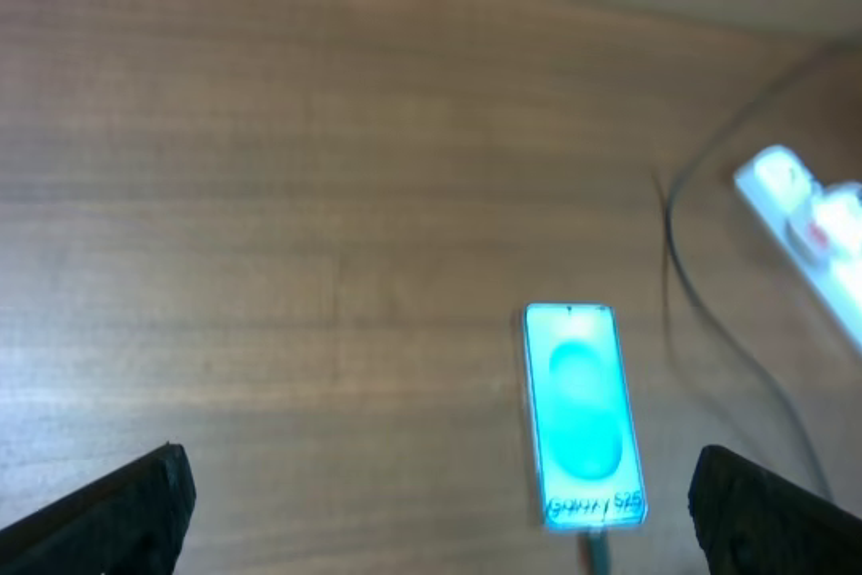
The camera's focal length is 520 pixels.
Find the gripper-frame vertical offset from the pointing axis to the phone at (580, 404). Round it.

down: 15 cm

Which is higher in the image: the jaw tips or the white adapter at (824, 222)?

the white adapter at (824, 222)

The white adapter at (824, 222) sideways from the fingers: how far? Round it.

right: 30 cm

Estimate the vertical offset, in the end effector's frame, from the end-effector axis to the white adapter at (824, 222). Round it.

down: 6 cm

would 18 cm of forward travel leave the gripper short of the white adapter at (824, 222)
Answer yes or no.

yes

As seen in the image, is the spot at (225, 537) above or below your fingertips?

below

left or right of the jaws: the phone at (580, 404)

right

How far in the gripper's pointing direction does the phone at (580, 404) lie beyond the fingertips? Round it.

about 21 cm

